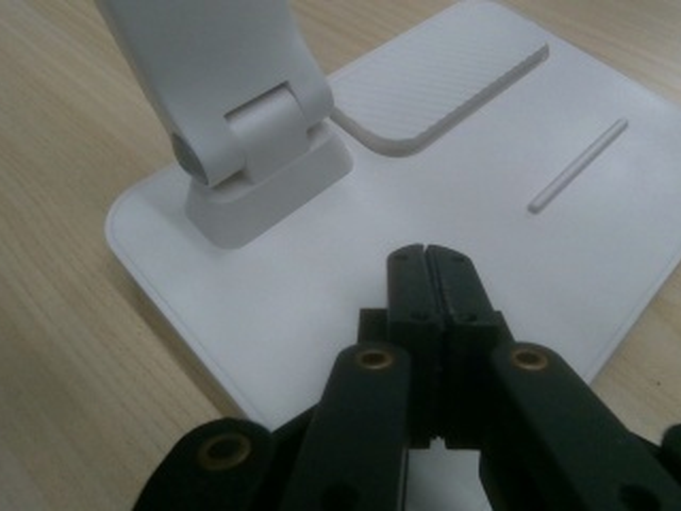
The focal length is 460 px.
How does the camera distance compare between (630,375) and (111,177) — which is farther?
(111,177)

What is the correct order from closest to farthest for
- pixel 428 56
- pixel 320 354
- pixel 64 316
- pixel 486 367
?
1. pixel 486 367
2. pixel 320 354
3. pixel 64 316
4. pixel 428 56

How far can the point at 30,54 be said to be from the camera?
20.3cm

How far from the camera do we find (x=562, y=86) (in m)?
0.16

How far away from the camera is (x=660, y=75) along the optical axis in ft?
0.61

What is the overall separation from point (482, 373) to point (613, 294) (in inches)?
2.65

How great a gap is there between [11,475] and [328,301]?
0.269 feet

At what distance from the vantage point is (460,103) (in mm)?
147

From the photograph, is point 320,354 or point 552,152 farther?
point 552,152

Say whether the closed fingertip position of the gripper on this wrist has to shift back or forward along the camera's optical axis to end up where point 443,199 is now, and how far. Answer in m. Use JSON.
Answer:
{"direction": "forward", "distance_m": 0.022}

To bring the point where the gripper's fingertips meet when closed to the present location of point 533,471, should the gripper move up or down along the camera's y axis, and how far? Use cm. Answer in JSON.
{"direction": "down", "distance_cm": 1.9}

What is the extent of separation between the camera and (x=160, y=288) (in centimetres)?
12.1

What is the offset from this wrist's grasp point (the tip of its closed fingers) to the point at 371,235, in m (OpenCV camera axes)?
(-0.010, -0.012, 0.017)

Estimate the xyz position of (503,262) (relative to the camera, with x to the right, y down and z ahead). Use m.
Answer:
(0.044, 0.002, 0.122)

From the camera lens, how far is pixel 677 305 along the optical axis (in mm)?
126

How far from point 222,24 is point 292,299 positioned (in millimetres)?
64

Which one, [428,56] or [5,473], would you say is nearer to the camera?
[5,473]

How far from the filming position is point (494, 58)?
6.24 inches

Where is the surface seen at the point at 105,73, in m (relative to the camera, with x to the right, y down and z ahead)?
(-0.094, -0.073, 0.194)

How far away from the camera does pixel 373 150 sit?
14.3 centimetres

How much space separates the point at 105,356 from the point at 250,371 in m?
0.04

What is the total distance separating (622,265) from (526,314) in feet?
0.11

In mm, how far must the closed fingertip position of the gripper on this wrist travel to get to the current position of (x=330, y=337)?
25

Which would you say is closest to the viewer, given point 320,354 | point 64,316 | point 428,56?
point 320,354

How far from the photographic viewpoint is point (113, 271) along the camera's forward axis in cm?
14.2

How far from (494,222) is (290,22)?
0.244 ft

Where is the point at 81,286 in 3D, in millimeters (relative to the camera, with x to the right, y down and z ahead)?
(-74, 9, 140)
